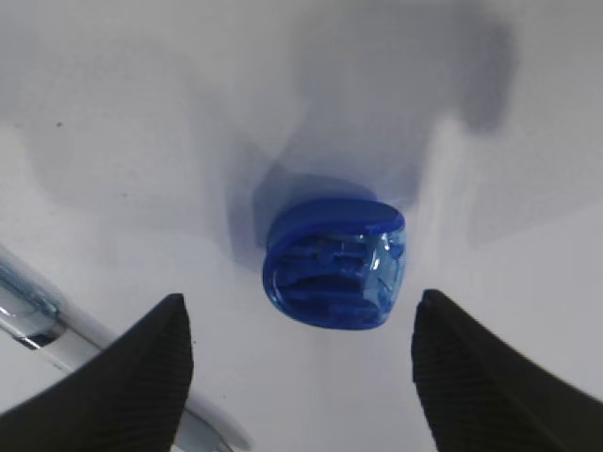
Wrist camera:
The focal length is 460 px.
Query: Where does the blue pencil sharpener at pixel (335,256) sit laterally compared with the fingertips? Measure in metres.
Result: Just about 0.010 m to the right.
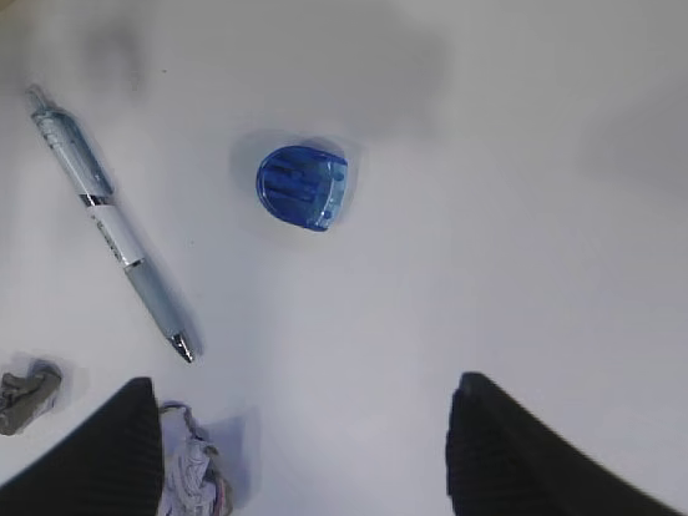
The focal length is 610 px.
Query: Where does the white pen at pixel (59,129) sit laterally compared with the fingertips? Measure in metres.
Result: Just about 0.109 m to the left.
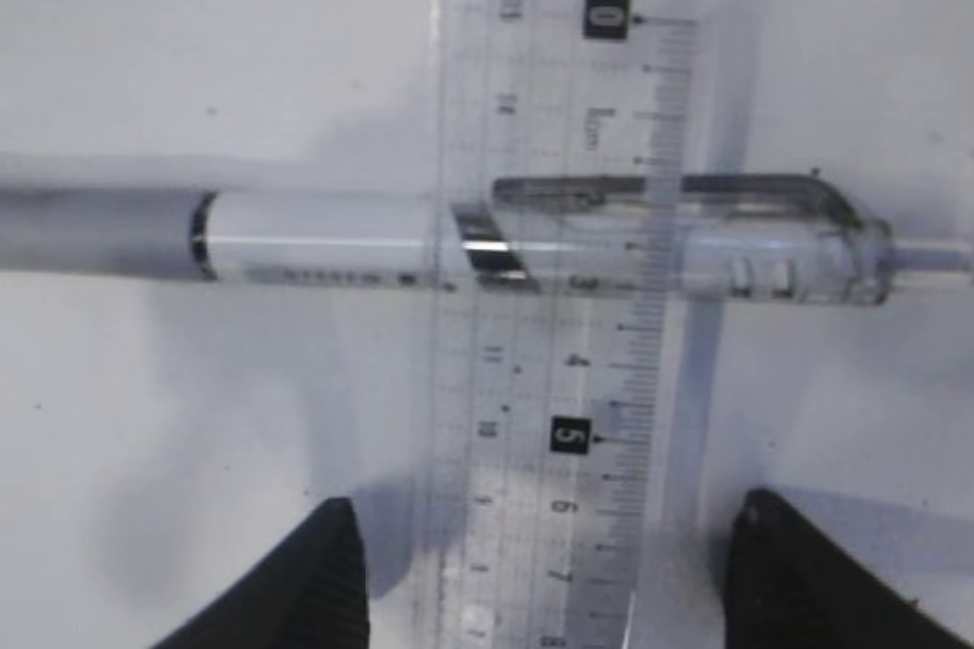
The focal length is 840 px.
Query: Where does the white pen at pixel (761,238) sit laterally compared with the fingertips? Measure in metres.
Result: Just about 0.027 m to the right.
